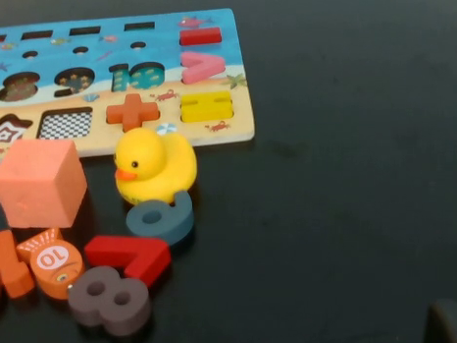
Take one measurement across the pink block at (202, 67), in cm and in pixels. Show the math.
True size ≈ 2.6 cm
Opposite edges: (187, 67), (225, 67)
Apparent size = 225 - 187 = 38 px
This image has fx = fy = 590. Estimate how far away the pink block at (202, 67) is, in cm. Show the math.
Depth = focal length · true size / apparent size = 590 · 2.6 / 38 = 40.4 cm
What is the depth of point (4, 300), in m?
0.268
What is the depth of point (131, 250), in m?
0.271
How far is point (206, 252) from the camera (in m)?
0.283
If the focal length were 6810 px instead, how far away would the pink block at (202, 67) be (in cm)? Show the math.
Depth = focal length · true size / apparent size = 6810 · 2.6 / 38 = 465.9 cm
